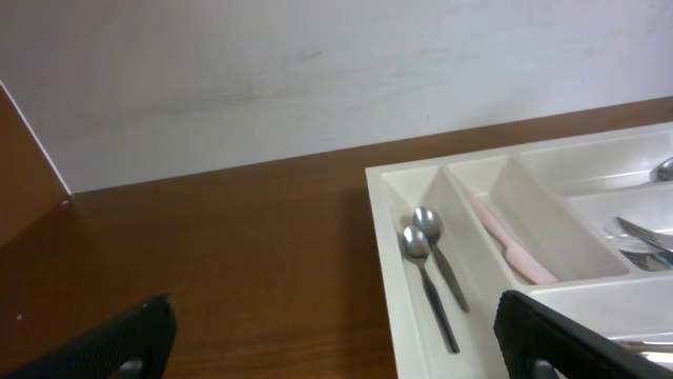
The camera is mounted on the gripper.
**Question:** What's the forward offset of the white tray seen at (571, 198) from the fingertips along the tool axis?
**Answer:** 8.5 inches

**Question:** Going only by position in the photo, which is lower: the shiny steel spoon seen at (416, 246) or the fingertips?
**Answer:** the fingertips

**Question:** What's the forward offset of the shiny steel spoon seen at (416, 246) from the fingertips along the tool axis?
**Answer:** 8.4 inches

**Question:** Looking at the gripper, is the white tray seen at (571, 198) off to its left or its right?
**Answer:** right

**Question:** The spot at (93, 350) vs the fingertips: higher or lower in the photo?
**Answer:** lower

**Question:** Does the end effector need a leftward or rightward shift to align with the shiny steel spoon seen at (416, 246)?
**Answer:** right

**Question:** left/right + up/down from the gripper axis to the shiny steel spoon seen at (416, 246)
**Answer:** right 3.1 inches and down 5.1 inches

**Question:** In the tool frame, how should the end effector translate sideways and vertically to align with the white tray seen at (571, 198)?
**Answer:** right 8.8 inches and down 3.0 inches

